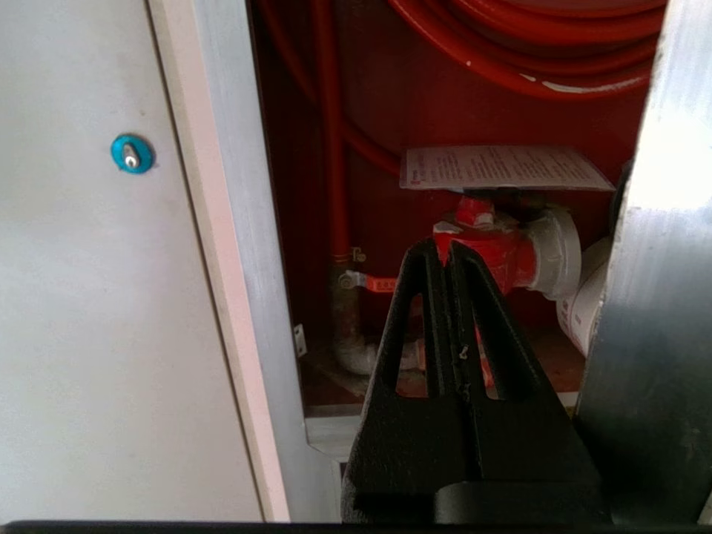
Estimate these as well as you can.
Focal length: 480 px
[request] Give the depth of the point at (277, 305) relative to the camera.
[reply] ~0.483 m
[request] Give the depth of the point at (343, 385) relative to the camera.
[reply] ~0.616 m
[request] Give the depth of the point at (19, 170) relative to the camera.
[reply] ~0.656 m
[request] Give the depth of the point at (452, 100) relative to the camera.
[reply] ~0.538 m
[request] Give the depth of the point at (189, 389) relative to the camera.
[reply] ~0.825 m
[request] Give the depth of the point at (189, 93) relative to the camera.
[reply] ~0.595 m
